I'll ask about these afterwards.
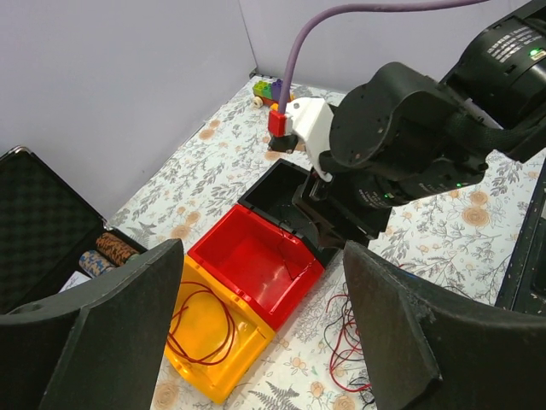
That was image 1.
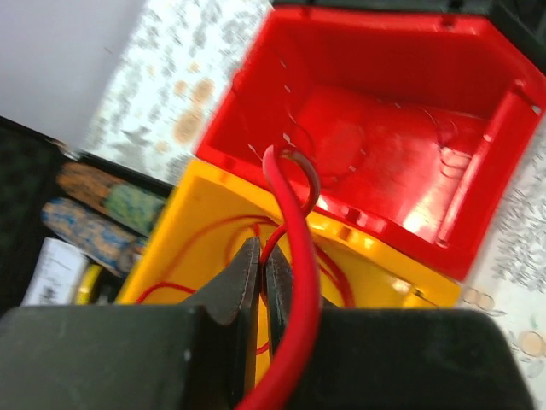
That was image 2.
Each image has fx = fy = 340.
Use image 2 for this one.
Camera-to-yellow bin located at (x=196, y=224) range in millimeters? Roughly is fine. Depth: 242mm.
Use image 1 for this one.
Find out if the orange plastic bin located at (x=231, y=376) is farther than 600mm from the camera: No
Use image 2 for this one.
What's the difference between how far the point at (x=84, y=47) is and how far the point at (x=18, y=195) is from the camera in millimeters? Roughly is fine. That's about 64mm.
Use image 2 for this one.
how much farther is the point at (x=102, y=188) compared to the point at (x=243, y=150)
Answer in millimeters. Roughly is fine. Roughly 76mm.
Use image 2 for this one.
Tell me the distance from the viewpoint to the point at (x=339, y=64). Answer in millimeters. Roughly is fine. It's about 245mm away.
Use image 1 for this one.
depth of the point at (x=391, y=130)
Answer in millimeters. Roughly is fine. 201mm or so.
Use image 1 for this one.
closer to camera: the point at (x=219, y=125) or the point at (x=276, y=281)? The point at (x=276, y=281) is nearer.
